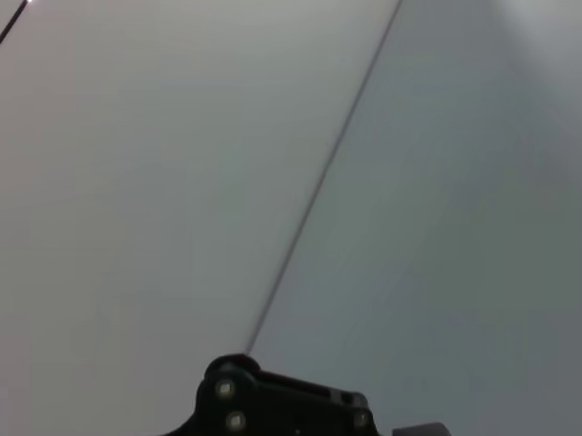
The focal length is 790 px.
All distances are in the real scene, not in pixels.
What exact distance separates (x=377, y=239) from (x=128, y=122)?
0.264 meters

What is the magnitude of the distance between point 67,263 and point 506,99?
430 mm

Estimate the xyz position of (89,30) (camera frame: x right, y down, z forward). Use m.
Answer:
(-0.187, -0.175, 0.758)

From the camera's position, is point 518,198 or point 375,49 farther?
point 375,49

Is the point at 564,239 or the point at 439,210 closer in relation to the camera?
the point at 564,239

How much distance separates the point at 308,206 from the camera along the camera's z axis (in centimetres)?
87.9

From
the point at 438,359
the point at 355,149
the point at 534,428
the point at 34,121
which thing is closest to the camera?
the point at 534,428

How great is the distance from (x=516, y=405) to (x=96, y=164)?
0.429 m

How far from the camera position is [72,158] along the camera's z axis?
73.8cm

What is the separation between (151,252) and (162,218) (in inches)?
1.37

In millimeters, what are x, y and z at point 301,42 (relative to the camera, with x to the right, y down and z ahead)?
(12, -196, 888)

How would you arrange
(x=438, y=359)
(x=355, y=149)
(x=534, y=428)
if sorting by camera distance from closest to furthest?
(x=534, y=428)
(x=438, y=359)
(x=355, y=149)

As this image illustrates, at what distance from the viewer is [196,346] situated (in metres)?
0.788

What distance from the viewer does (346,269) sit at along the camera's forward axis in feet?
2.563

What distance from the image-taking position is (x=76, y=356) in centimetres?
72.7

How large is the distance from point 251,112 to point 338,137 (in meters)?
0.116

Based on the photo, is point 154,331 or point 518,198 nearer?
point 518,198

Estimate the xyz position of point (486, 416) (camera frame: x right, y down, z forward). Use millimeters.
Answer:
(141, 144, 570)

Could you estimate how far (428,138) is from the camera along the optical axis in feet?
2.616

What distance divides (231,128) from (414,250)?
0.238m

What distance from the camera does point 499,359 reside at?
0.590 metres

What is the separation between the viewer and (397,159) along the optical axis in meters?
0.819

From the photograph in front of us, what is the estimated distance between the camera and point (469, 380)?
0.600 metres
